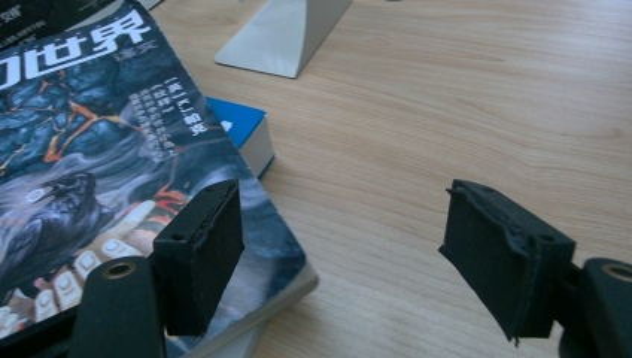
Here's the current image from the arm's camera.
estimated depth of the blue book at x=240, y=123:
17.7 cm
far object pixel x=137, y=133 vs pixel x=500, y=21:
pixel x=500, y=21
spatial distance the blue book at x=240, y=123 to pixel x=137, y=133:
5.2 cm
